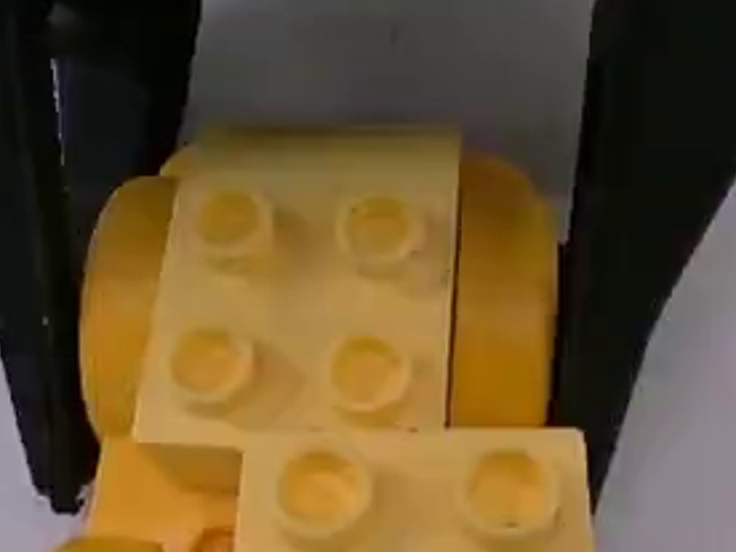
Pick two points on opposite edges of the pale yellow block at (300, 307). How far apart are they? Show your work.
Real size ≈ 3.1 cm
Edge pixels: (156, 301), (449, 315)
Apparent size = √((449 − 156)² + (315 − 301)²) = 293 px
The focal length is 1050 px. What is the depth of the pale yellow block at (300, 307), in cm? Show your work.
Distance from the camera = focal length × real size / apparent size = 1050 × 3.1 / 293 = 11.1 cm
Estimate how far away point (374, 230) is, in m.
0.112
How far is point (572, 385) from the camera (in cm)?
11.6
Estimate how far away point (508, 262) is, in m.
0.113
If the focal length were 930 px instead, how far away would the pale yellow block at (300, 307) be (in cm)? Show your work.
Distance from the camera = focal length × real size / apparent size = 930 × 3.1 / 293 = 9.8 cm
